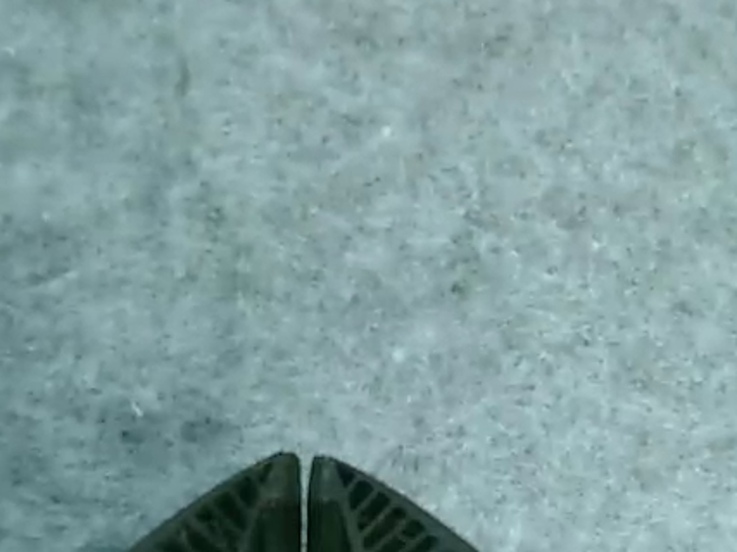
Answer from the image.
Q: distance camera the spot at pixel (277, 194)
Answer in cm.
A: 16.5cm
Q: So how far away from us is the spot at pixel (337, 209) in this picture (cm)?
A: 16.7cm
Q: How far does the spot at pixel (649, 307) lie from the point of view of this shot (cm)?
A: 17.9cm
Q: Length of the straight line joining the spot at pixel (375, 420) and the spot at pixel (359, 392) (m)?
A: 0.006m
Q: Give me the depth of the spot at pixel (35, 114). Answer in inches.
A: 6.2in
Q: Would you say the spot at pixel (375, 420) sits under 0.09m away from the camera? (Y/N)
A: N
